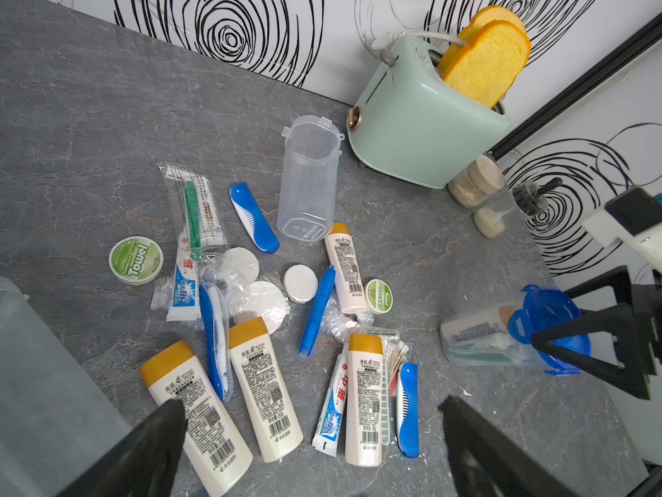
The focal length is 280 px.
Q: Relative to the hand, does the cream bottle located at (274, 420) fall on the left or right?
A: left
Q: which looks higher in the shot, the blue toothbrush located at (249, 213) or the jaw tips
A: the blue toothbrush located at (249, 213)
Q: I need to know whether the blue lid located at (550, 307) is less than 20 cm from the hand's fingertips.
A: no
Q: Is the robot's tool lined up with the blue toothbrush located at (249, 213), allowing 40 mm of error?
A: no
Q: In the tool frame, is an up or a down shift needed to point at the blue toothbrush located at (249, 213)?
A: down
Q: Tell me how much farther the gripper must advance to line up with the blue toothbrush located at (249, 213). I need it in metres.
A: 0.275 m
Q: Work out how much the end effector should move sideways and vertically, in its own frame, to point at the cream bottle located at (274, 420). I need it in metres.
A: 0.034 m to the left, 0.156 m down
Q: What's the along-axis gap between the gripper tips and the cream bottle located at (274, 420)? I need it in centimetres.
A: 10.0 cm
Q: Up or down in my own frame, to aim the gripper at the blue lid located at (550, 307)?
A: down
